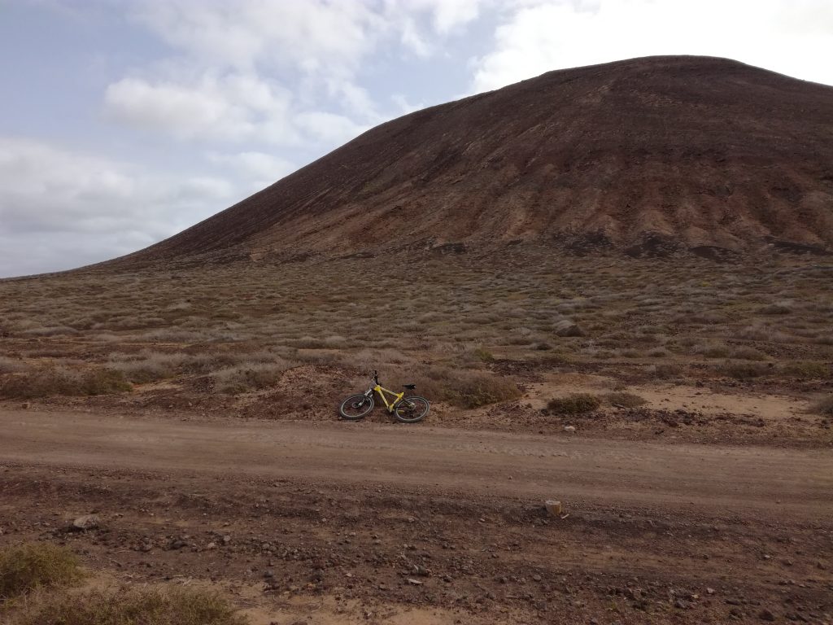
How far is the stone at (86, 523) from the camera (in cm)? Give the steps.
Endpoints: (70, 527), (100, 519)
Real span ≈ 35.3 cm
Span in the image = √((100 − 70)² + (527 − 519)²) = 31 px
Focal length ≈ 530 px
Depth = focal length × real span ÷ span in the image = 530 × 35.3 ÷ 31 = 603.5 cm
